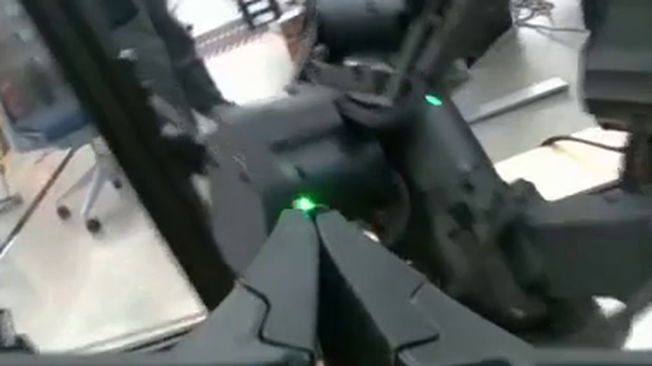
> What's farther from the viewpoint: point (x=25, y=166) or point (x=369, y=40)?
point (x=25, y=166)
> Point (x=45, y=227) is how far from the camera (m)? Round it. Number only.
2.5
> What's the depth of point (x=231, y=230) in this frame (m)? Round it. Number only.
0.2
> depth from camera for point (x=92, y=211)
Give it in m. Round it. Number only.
2.4
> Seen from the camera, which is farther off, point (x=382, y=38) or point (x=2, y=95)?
point (x=2, y=95)
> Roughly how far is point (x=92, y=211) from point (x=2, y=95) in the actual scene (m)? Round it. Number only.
0.6
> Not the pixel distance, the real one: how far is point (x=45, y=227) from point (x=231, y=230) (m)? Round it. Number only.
2.6
